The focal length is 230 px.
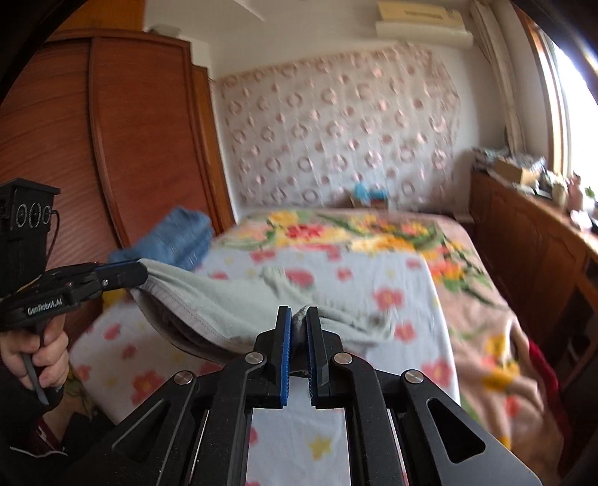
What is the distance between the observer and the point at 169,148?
1008 millimetres

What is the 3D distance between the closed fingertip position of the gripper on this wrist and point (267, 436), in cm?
17.4

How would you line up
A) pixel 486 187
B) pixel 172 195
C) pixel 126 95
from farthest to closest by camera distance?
pixel 486 187 > pixel 172 195 > pixel 126 95

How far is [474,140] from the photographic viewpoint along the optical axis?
136.0 centimetres

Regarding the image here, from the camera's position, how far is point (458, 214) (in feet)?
5.492

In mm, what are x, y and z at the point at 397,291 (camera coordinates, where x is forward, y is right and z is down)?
(388, 179, 57)

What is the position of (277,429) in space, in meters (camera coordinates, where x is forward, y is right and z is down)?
(0.208, -0.021, 0.187)

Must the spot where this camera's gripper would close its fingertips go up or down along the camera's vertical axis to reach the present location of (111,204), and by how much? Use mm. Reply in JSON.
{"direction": "up", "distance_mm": 265}

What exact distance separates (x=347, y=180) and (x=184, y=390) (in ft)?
6.854

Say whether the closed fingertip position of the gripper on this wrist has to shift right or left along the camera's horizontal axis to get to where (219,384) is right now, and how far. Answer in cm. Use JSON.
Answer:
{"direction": "left", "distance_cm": 2.6}

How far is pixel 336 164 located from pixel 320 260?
1.655 metres

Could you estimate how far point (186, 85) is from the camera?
0.990 metres

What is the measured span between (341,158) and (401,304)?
1800 mm

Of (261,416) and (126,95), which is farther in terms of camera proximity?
(126,95)

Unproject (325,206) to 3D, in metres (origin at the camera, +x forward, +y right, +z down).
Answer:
(2.137, 0.271, -0.490)

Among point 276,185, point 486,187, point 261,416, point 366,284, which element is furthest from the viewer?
point 276,185

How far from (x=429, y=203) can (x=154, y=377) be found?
213.8 centimetres

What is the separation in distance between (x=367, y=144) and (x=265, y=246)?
4.293 feet

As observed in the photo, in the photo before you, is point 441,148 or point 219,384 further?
point 441,148

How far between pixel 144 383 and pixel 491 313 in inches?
35.23

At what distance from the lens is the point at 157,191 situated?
3.229ft

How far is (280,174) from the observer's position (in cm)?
210.9

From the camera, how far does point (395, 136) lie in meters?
1.626

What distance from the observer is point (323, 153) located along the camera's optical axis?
1.896 meters

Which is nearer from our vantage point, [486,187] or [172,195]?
[172,195]

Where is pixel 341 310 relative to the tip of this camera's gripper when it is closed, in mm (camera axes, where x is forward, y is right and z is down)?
(231, 70, 44)

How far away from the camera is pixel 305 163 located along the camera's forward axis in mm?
1985
